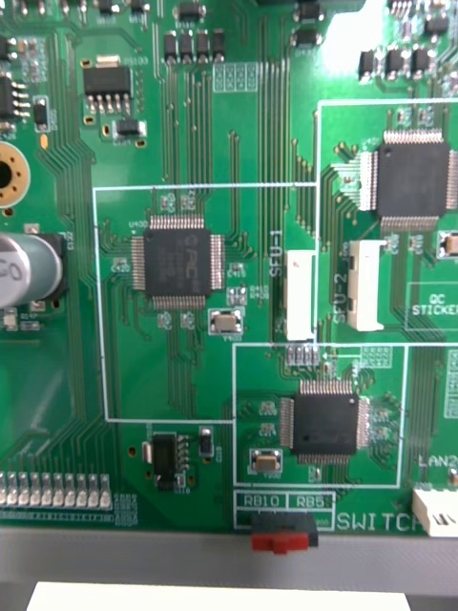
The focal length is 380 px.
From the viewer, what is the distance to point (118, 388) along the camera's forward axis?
2.34 inches

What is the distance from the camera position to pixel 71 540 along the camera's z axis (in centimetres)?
6.4

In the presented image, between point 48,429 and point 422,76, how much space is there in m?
0.08

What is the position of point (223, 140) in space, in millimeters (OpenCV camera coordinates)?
(0, -24, 54)

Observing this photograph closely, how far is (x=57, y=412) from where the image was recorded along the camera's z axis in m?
0.06

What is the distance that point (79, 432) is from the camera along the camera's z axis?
6.1 centimetres

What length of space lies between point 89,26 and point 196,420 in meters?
0.06

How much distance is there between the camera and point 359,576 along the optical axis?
0.204ft

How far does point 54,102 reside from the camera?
5.4cm

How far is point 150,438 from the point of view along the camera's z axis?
6.1 cm

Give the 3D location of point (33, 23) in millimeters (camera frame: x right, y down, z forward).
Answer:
(-27, -40, 53)

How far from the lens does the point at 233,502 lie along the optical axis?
61 millimetres

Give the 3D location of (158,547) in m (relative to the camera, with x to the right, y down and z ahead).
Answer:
(-0.011, 0.041, 0.063)

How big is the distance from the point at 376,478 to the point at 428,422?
0.01 metres

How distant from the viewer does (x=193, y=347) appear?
0.06m

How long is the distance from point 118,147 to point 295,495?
6.1cm

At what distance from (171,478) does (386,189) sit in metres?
0.06

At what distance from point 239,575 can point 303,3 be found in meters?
0.09
